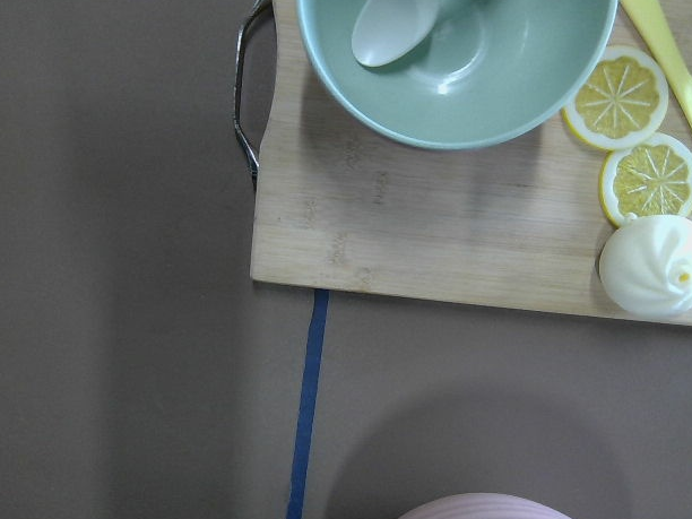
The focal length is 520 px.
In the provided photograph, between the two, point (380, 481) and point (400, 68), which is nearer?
point (400, 68)

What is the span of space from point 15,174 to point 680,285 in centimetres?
38.4

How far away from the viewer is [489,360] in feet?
1.078

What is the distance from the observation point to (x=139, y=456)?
1.104ft

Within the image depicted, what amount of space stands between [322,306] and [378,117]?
13.0 centimetres

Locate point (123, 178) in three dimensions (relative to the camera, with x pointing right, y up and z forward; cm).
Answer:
(-13.3, 4.9, 31.3)

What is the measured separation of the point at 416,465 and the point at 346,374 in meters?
0.075

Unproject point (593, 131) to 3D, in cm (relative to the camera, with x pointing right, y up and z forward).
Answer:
(14.2, 7.3, 30.0)

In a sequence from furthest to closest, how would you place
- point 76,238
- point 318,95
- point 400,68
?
point 76,238 → point 318,95 → point 400,68

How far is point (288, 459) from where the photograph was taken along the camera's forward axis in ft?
1.106

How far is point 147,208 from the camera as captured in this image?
1.037 feet

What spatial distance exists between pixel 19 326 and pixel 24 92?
0.142m

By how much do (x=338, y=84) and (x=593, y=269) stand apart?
0.190m

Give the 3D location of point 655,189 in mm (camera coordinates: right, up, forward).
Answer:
(181, 41, 305)

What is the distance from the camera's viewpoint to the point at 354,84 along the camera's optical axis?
0.845 feet

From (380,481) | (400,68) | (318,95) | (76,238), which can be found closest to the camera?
(400,68)

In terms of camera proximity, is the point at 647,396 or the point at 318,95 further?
the point at 647,396

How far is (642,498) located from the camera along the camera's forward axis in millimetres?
341

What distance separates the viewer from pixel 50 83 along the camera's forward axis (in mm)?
306

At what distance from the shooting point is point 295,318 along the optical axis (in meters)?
0.325

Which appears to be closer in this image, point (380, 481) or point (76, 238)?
point (76, 238)

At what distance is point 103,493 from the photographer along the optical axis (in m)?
0.340

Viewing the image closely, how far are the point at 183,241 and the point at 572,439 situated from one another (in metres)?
0.275
